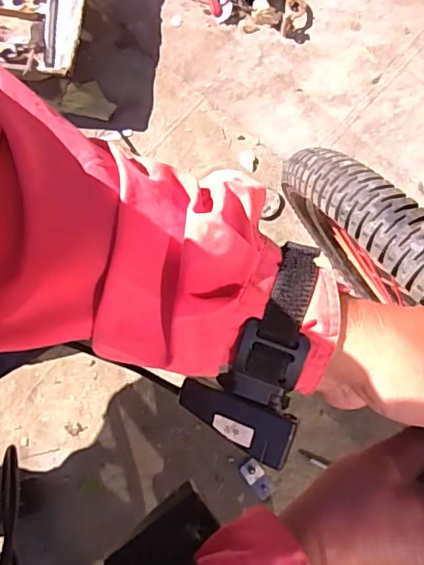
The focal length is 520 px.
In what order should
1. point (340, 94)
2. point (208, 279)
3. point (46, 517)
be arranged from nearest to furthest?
1. point (208, 279)
2. point (46, 517)
3. point (340, 94)

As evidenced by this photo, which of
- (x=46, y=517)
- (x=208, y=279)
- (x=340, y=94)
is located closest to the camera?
(x=208, y=279)

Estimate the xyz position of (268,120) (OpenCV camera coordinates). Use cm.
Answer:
(10.2, -29.4, 90.3)

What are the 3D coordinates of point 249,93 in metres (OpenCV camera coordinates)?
(0.069, -0.351, 0.923)

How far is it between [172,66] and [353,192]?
2.121 feet

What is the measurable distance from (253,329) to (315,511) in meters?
0.119

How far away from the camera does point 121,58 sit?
950 millimetres

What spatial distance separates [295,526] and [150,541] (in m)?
0.090

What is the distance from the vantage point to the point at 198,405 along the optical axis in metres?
0.314

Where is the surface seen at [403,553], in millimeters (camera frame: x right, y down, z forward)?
(104, 144, 294)

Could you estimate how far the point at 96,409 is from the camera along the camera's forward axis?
790 millimetres

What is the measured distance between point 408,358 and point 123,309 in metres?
0.150

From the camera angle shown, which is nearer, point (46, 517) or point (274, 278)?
point (274, 278)

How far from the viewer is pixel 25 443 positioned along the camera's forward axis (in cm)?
75.8

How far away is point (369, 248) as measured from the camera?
397 mm

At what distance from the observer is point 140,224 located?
10.14 inches

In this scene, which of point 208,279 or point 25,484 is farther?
point 25,484

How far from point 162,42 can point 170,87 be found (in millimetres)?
99

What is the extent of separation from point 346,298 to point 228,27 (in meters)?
0.832

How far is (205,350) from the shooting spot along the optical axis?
0.897 feet

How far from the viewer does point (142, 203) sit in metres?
0.261

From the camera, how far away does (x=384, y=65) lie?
0.927m

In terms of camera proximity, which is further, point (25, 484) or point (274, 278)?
point (25, 484)
